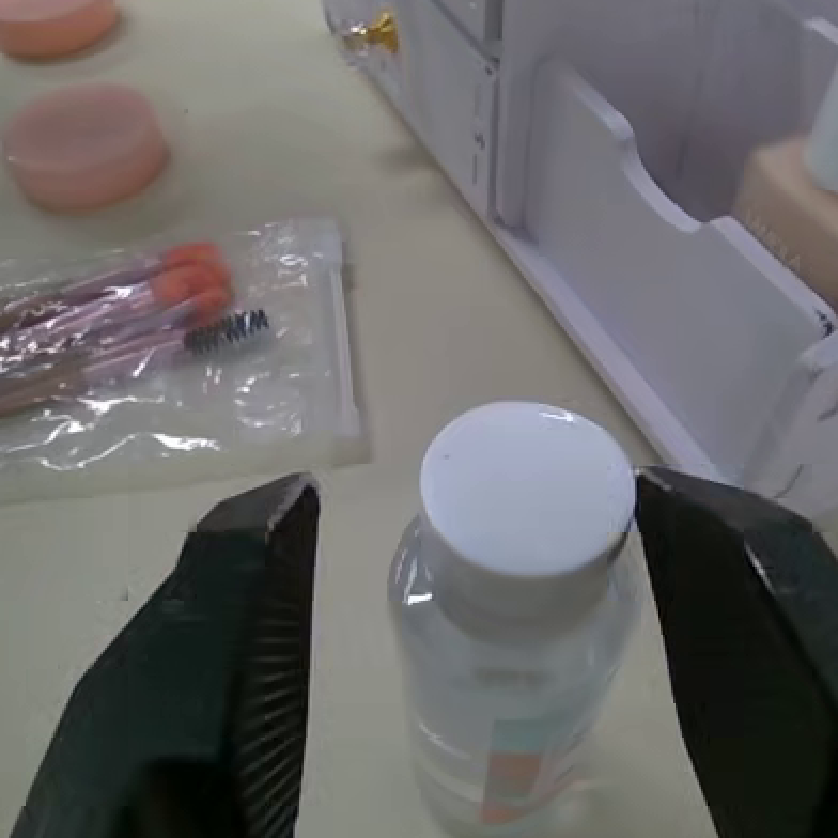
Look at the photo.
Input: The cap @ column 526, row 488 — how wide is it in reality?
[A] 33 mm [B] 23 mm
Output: [B]
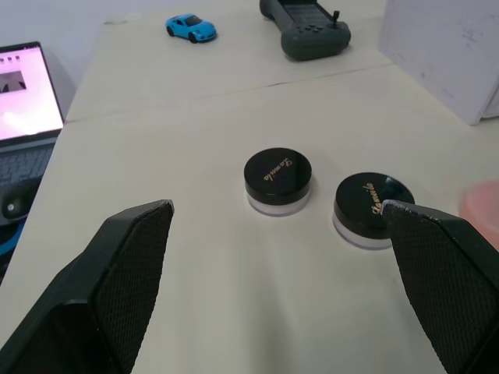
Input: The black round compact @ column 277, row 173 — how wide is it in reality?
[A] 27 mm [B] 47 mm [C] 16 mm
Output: [B]
